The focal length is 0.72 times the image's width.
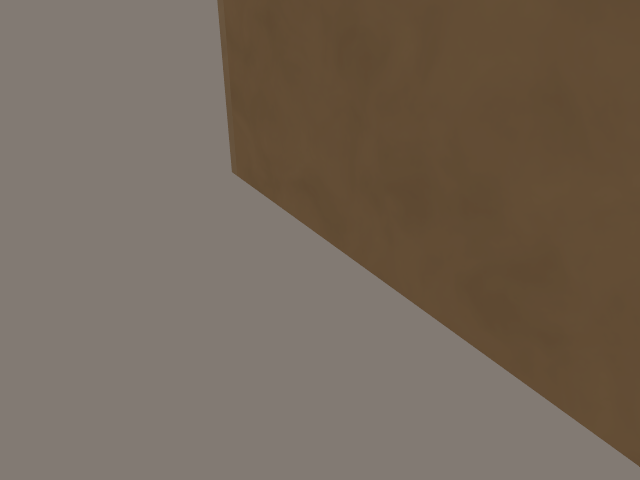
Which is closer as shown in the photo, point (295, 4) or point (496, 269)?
point (496, 269)

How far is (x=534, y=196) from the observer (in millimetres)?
1420

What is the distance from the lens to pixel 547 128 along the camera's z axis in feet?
4.345

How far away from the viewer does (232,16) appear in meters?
2.594

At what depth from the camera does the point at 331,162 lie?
223.4 centimetres

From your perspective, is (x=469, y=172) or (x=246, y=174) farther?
(x=246, y=174)

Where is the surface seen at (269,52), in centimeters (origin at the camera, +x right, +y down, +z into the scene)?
(-26.1, -96.8, 239.4)

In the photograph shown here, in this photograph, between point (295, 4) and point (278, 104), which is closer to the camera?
point (295, 4)

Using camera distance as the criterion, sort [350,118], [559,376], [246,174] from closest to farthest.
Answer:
[559,376], [350,118], [246,174]

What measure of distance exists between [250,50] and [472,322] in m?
1.831

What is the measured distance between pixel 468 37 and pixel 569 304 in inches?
34.83

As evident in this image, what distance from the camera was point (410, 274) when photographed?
6.570 feet

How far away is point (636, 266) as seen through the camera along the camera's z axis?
123.8cm

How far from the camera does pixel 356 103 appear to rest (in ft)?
6.433

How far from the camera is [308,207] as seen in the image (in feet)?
8.313

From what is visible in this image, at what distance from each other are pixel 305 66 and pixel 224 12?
0.834 metres

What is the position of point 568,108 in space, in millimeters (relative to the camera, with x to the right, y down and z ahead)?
(676, -358, 1261)

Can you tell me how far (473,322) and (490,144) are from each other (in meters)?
0.691

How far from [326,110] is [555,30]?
1.093 m

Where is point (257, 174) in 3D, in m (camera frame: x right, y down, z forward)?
(-0.394, -0.413, 2.923)

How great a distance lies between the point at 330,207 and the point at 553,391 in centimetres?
127.3

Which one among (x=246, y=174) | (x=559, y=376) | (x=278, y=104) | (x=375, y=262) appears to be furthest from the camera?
(x=246, y=174)

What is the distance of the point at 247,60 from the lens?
2.603 m
